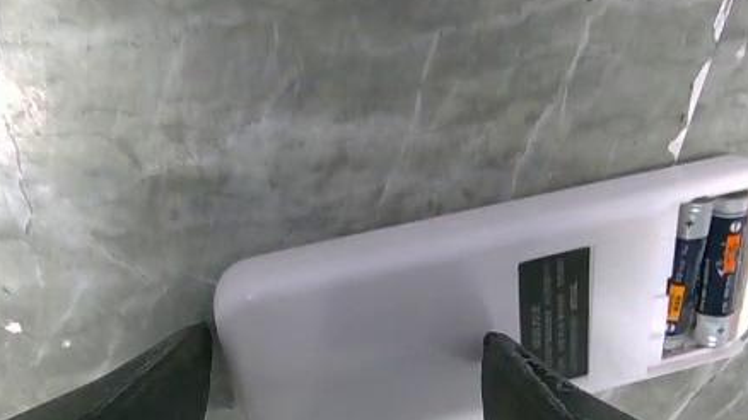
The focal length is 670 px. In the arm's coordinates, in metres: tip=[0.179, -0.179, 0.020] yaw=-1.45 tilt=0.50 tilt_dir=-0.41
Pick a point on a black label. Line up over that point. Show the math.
Black label: at (554, 285)
Spot straight below the gripper: (345, 344)
Error right in the image ≈ 0.046 m
Error up in the image ≈ 0.013 m
Image right, in the arm's axes = (cos(yaw), sin(yaw)) = (cos(-1.45), sin(-1.45)) = (0.121, -0.993)
Image up, in the arm's axes = (-sin(yaw), cos(yaw)) = (0.993, 0.121)
Move = error right · image right + error up · image up = 0.046 · (0.121, -0.993) + 0.013 · (0.993, 0.121) = (0.018, -0.044) m
Target = tip + move = (0.179, -0.179) + (0.018, -0.044) = (0.197, -0.223) m
Distance to move = √(0.018² + (-0.044)²) = 0.048 m
Lined up before moving (within 0.02 m)? 0.048 ≥ 0.02, so no
